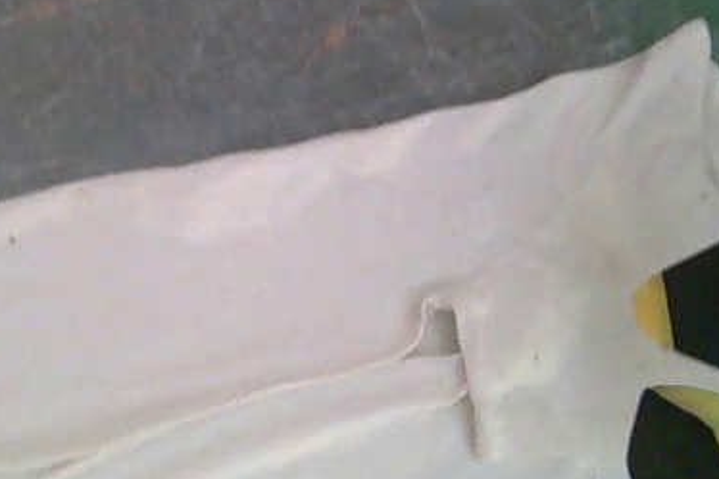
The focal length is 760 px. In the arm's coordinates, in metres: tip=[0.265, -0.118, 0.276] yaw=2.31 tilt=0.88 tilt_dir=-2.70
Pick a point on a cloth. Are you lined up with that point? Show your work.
Cloth: pixel (179, 385)
Spot straight below the gripper: (71, 437)
Error right in the image: about 0.046 m
Error up in the image: about 0.023 m
Image right, in the arm's axes = (cos(yaw), sin(yaw)) = (cos(2.31), sin(2.31)) = (-0.674, 0.739)
Image up, in the arm's axes = (-sin(yaw), cos(yaw)) = (-0.739, -0.674)
Move = error right * image right + error up * image up = 0.046 * (-0.674, 0.739) + 0.023 * (-0.739, -0.674) = (-0.048, 0.018) m
Goal = tip + move = (0.265, -0.118) + (-0.048, 0.018) = (0.217, -0.100) m
Distance to move = sqrt((-0.048)^2 + 0.018^2) = 0.051 m
Lined up (within 0.02 m)? 0.051 >= 0.02, so no
